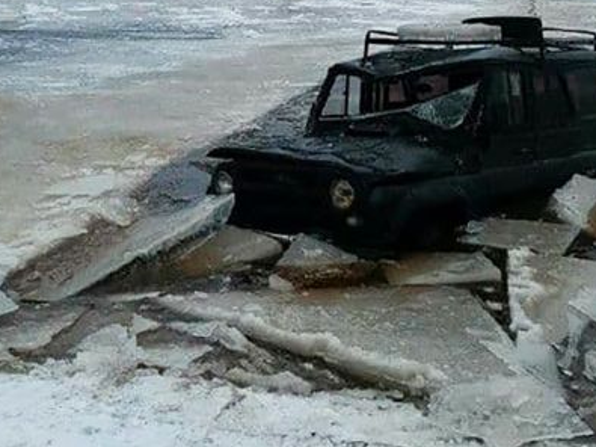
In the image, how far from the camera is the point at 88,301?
6936mm

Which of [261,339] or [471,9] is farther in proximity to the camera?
[471,9]

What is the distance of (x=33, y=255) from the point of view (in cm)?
785

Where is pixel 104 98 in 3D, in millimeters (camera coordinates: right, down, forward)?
(-2774, -1787, 15048)

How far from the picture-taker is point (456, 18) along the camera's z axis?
2728 centimetres

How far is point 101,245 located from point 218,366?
266 cm

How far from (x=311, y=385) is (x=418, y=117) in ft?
10.8

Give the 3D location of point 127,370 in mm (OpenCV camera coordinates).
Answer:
(-929, 801, 5773)

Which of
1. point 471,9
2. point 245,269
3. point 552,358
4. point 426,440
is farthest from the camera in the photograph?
point 471,9

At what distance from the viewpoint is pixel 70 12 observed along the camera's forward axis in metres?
30.2

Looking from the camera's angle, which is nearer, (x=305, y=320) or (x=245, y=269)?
(x=305, y=320)

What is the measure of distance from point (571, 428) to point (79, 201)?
554cm

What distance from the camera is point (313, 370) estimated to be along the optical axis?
5.87 metres

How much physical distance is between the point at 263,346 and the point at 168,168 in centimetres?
498

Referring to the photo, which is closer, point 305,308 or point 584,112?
point 305,308

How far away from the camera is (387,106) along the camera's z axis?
8670 millimetres

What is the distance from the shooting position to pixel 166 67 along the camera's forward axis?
18421 millimetres

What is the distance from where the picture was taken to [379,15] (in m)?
28.9

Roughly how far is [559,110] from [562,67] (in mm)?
405

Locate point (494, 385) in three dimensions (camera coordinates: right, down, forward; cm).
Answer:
(103, 85, 559)

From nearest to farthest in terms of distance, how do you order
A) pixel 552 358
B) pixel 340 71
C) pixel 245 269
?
pixel 552 358
pixel 245 269
pixel 340 71

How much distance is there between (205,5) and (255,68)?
15.0m

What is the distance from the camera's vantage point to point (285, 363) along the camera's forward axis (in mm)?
5965
